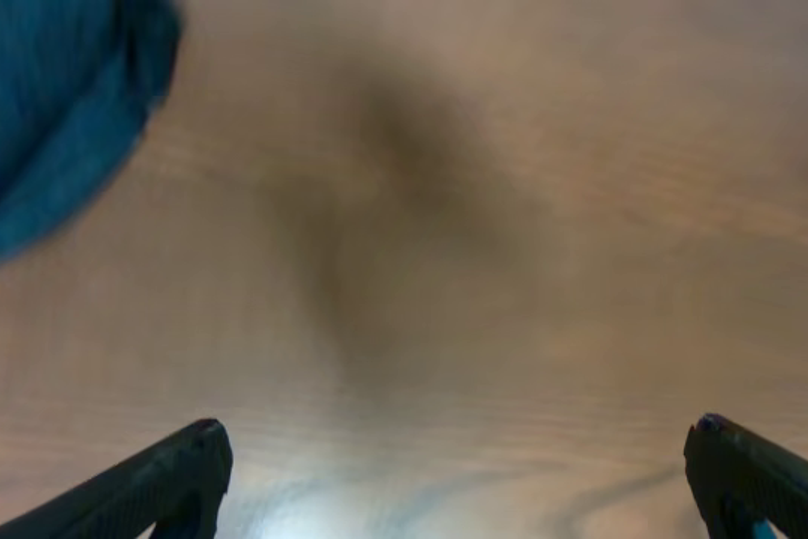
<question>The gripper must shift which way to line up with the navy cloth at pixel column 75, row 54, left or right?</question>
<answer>For the navy cloth at pixel column 75, row 54, it's left.</answer>
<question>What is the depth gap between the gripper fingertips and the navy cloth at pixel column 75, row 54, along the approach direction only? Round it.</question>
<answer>It's 0.21 m.</answer>
